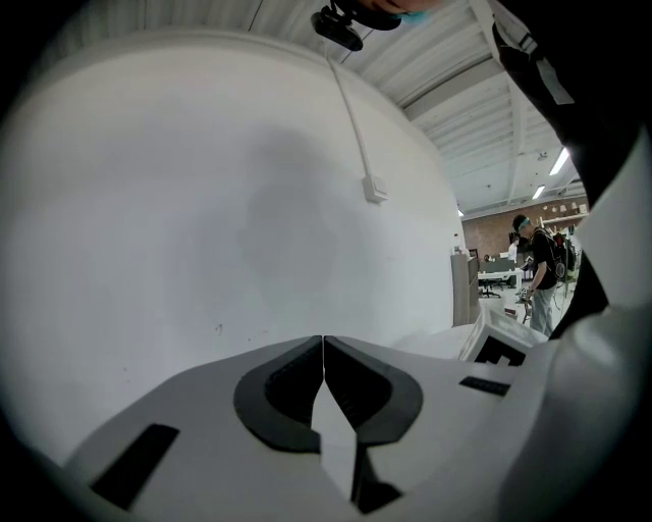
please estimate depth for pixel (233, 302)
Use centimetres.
28.3 centimetres.
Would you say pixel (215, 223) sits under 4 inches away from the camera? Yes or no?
No.
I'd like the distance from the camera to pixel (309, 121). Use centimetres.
42.6 centimetres.
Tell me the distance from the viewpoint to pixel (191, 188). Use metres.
0.248 metres.
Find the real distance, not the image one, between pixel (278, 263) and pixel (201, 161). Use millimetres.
303 millimetres.
